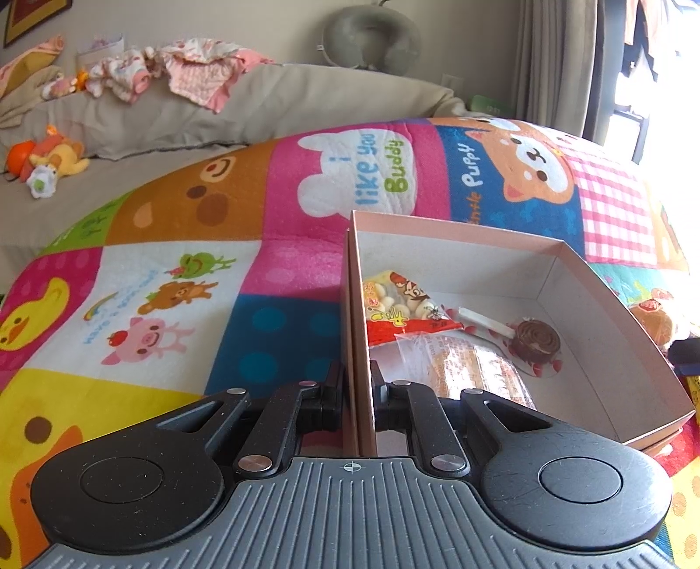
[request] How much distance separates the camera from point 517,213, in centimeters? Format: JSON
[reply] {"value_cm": 34.2}
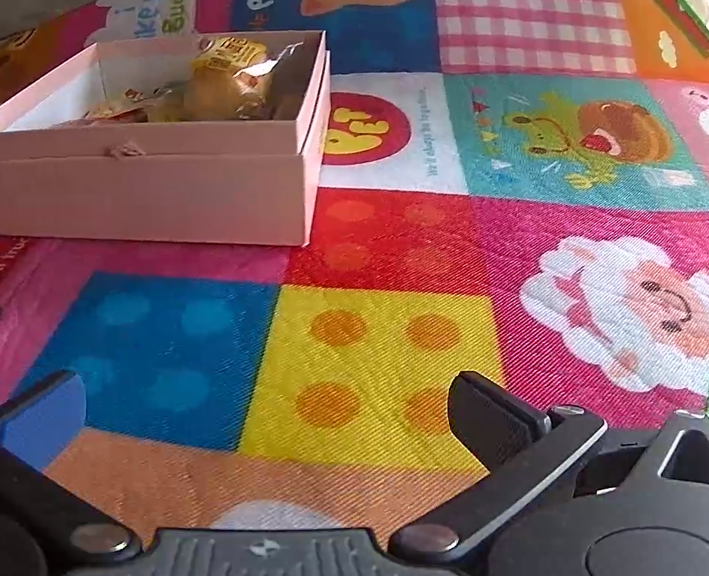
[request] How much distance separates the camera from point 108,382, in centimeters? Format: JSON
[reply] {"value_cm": 20.8}
